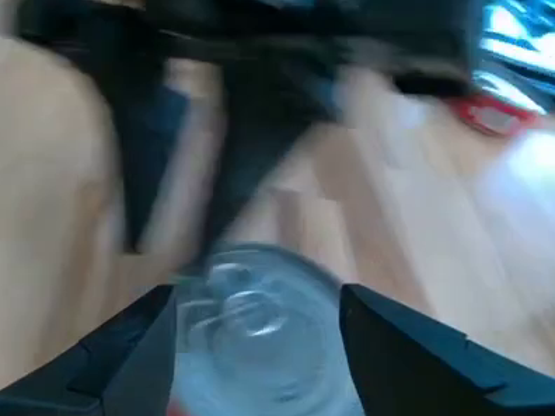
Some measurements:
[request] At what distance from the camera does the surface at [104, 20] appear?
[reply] about 16.1cm
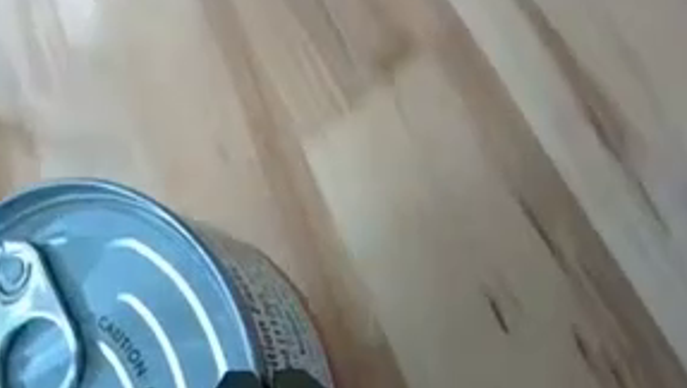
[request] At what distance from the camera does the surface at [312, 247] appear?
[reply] about 17.4cm
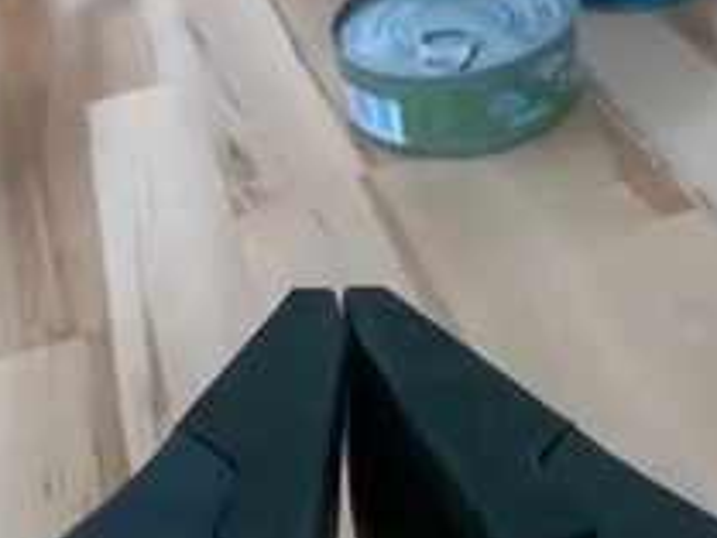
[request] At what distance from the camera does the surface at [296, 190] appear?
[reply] about 37.6cm
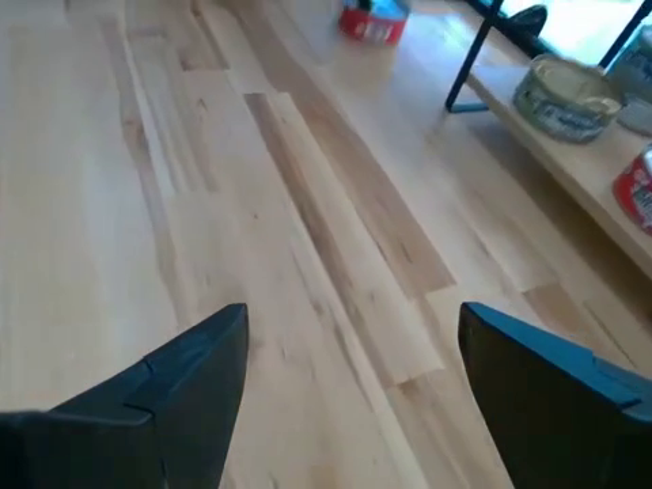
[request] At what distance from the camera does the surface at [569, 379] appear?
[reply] about 6.8cm
